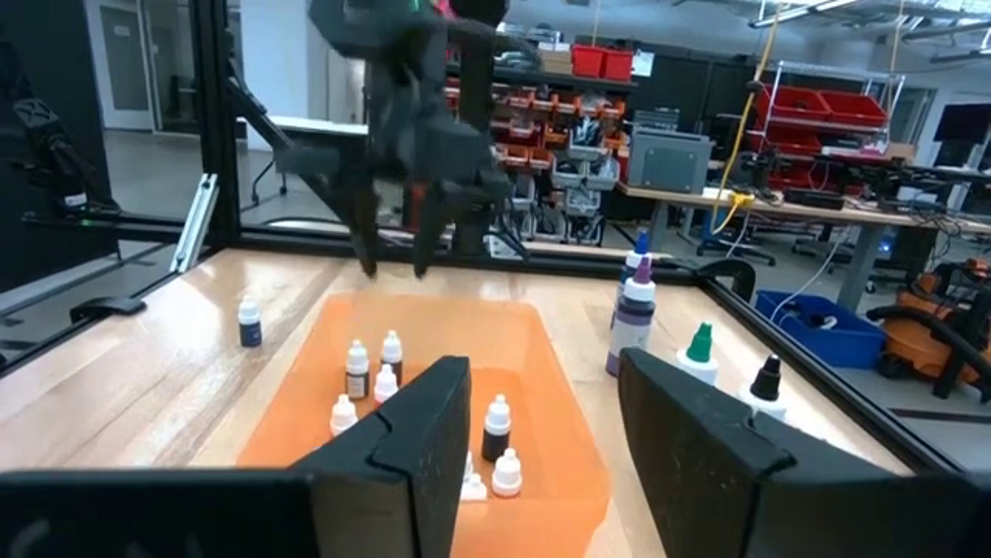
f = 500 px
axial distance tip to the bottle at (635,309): 34 cm.
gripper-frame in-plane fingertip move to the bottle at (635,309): Right 12 cm and down 13 cm.
